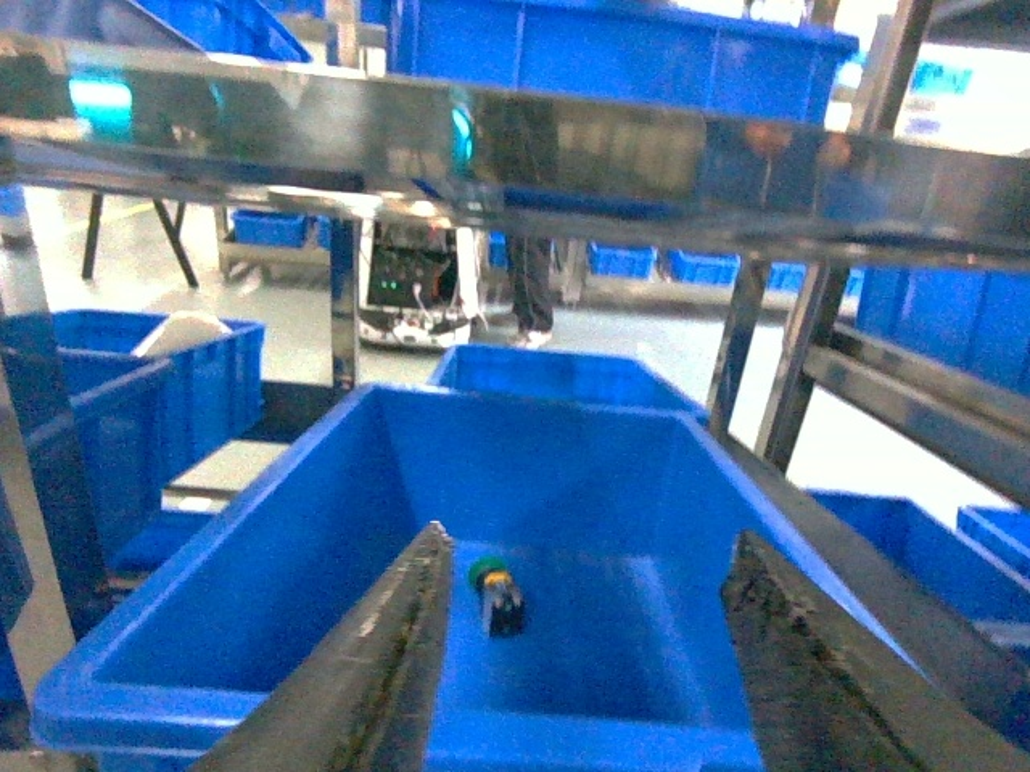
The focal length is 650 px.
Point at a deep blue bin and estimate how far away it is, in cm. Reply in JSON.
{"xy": [585, 378], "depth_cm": 114.4}
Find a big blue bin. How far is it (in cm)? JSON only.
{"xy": [631, 562], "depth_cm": 70.9}
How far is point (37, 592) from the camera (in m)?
0.357
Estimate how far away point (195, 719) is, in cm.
22.0
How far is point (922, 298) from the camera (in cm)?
98.9
